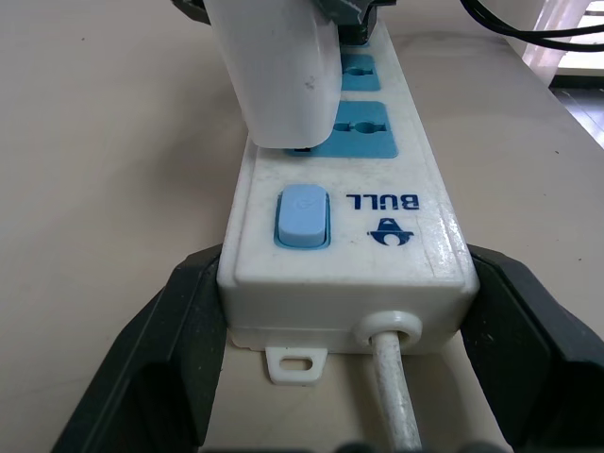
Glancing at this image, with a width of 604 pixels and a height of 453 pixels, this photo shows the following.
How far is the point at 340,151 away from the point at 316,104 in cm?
1.9

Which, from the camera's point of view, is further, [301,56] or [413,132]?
[413,132]

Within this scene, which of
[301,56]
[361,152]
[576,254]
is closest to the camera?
[301,56]

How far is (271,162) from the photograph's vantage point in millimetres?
105

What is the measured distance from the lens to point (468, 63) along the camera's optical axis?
242mm

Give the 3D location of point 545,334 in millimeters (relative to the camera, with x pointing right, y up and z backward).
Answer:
(41, -18, -62)

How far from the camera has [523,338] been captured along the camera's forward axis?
2.61 inches

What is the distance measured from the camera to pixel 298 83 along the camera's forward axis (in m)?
0.087

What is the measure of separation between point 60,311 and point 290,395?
7.2 cm

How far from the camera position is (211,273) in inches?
3.23

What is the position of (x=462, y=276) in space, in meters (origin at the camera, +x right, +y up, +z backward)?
(0.035, -0.010, -0.080)

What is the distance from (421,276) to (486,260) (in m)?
0.016

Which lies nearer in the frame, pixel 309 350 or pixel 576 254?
pixel 309 350

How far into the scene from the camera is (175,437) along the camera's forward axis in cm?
6.7

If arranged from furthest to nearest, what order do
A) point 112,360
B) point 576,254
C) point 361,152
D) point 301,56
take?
point 576,254, point 361,152, point 301,56, point 112,360

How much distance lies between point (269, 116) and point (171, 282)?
0.156ft

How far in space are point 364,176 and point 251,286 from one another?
1.75 inches

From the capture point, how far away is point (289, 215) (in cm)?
8.7

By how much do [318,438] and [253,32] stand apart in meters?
0.093

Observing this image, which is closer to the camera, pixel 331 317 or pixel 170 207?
pixel 331 317

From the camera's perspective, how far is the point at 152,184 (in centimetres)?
14.6

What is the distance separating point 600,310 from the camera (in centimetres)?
11.4

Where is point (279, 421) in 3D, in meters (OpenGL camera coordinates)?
(-0.005, -0.048, -0.091)
